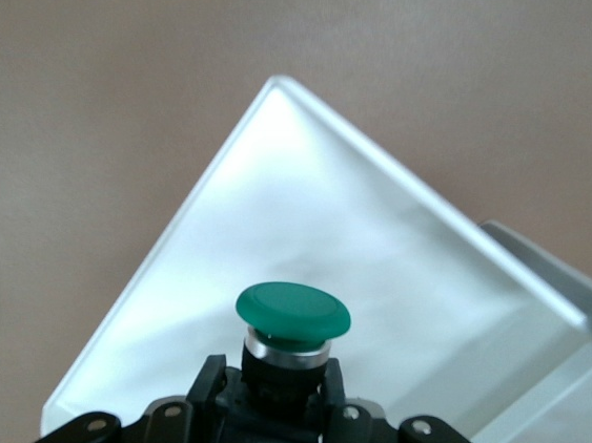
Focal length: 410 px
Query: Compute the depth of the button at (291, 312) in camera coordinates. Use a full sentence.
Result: The depth of the button at (291, 312) is 134 mm.
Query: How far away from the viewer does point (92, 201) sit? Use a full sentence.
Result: Point (92, 201) sits 319 mm from the camera.
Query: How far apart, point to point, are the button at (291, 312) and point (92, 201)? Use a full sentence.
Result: Going straight from the button at (291, 312) to point (92, 201) covers 248 mm.
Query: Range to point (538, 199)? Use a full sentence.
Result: In camera coordinates, point (538, 199) has a depth of 284 mm.
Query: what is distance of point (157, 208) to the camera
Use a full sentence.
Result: From the look of it, point (157, 208) is 315 mm from the camera.
